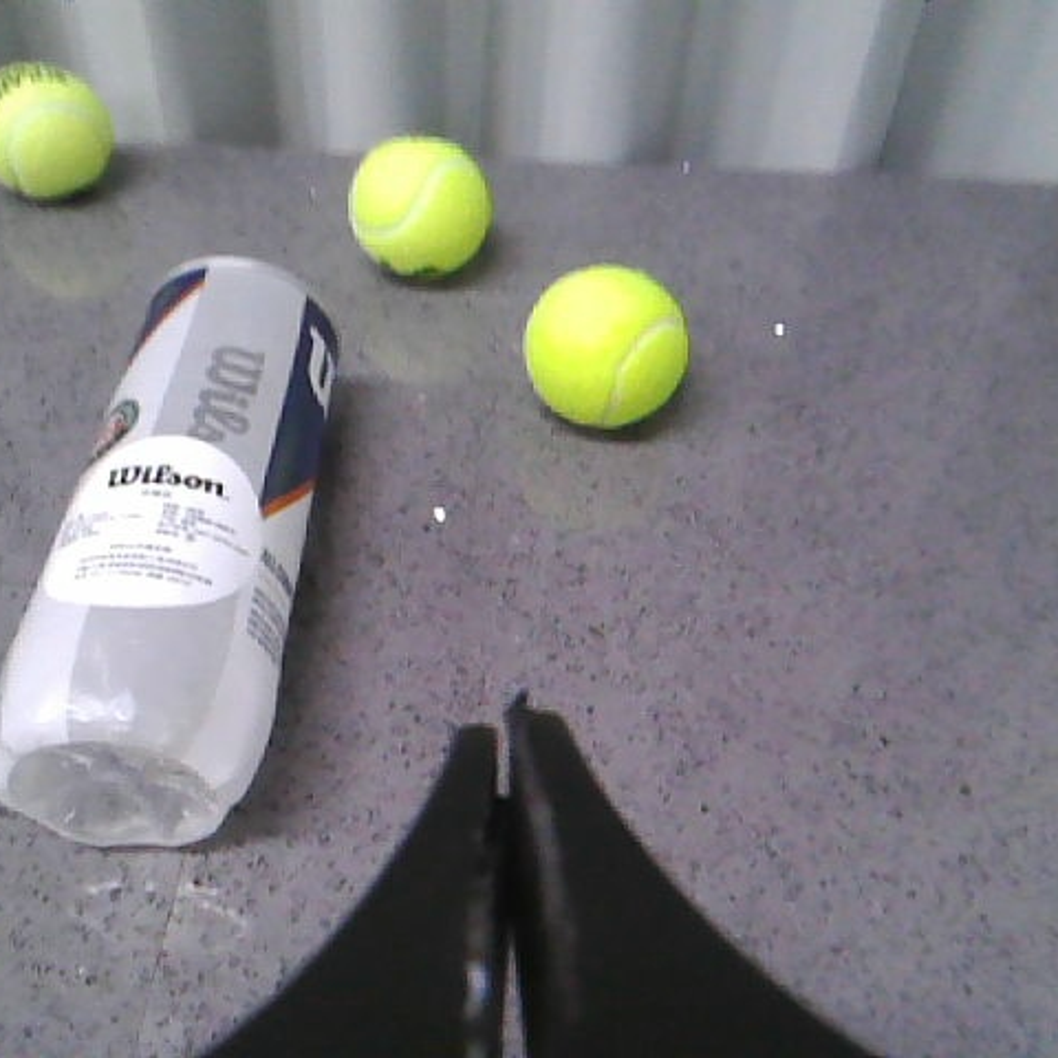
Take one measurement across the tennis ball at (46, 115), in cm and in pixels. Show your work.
Physical span ≈ 6.4 cm
Opposite edges: (10, 188), (67, 74)
Span in pixels = sqrt((67 - 10)^2 + (188 - 74)^2) = 127 px
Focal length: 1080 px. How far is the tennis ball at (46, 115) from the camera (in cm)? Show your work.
Depth = focal length * physical span / span in pixels = 1080 * 6.4 / 127 = 54.4 cm
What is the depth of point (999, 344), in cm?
51.6
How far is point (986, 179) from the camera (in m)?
0.670
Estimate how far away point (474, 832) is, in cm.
8.9
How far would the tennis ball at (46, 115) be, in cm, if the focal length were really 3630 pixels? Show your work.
Depth = focal length * physical span / span in pixels = 3630 * 6.4 / 127 = 182.9 cm
